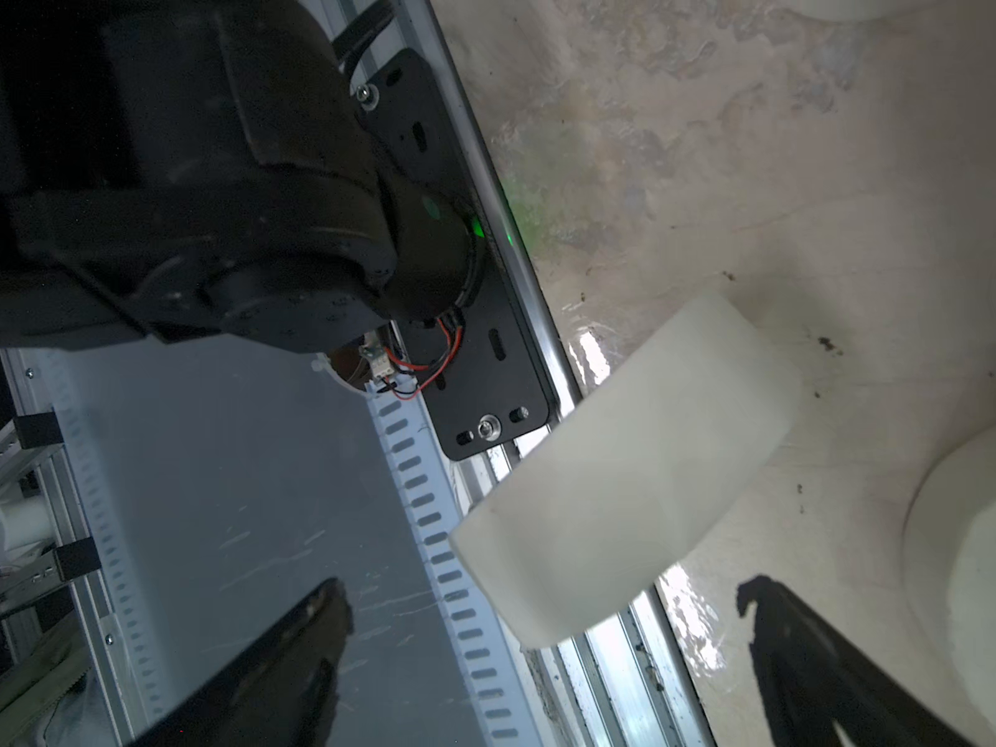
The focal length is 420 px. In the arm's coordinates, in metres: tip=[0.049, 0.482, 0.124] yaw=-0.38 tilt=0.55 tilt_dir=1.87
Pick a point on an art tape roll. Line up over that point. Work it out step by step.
Art tape roll: at (638, 473)
Spot straight below the gripper: (553, 609)
Offset right in the picture ≈ 0.019 m
Offset up in the picture ≈ 0.031 m
Picture right, in the arm's axes = (cos(yaw), sin(yaw)) = (cos(-0.38), sin(-0.38)) = (0.929, -0.371)
Picture up, in the arm's axes = (-sin(yaw), cos(yaw)) = (0.371, 0.929)
Move = offset right × picture right + offset up × picture up = 0.019 × (0.929, -0.371) + 0.031 × (0.371, 0.929) = (0.029, 0.022) m
Target = tip + move = (0.049, 0.482) + (0.029, 0.022) = (0.078, 0.504) m
Distance to move = √(0.029² + 0.022²) = 0.036 m
Lined up before the move (within 0.02 m)? 0.036 ≥ 0.02, so no
